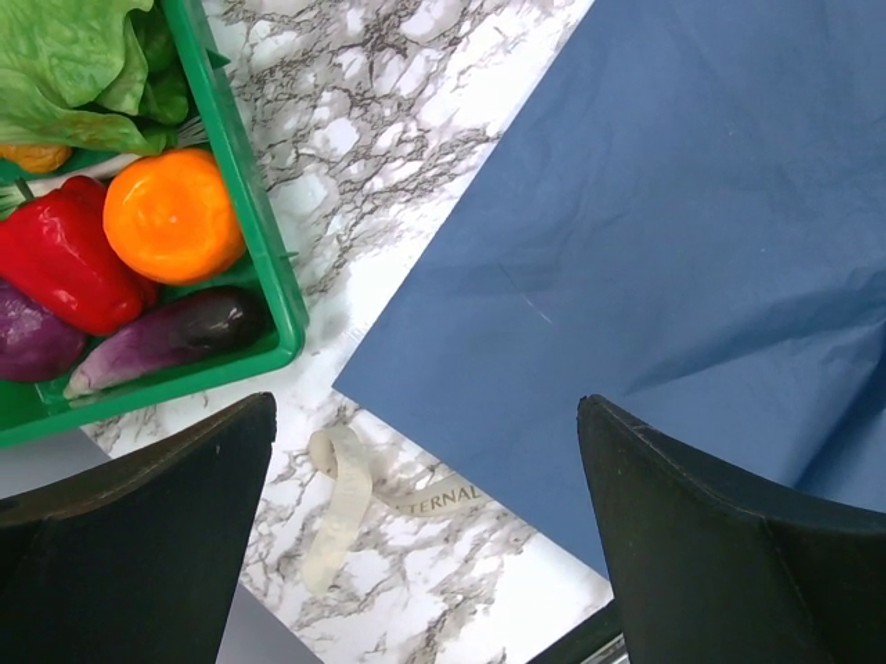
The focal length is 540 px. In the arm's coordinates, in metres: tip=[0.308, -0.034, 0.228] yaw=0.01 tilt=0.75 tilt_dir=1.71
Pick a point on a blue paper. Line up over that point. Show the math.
Blue paper: at (662, 245)
Going straight down, the gripper lands at: (475, 325)
Gap right in the picture ≈ 0.117 m
Gap up in the picture ≈ 0.051 m
Picture right, in the arm's axes = (cos(yaw), sin(yaw)) = (cos(0.01), sin(0.01)) = (1.000, 0.010)
Picture up, in the arm's axes = (-sin(yaw), cos(yaw)) = (-0.010, 1.000)
Move = gap right × picture right + gap up × picture up = 0.117 × (1.000, 0.010) + 0.051 × (-0.010, 1.000) = (0.116, 0.052) m
Target = tip + move = (0.308, -0.034) + (0.116, 0.052) = (0.424, 0.018) m
Distance to move = √(0.116² + 0.052²) = 0.127 m
Lined up before the move (within 0.02 m)? 0.127 ≥ 0.02, so no
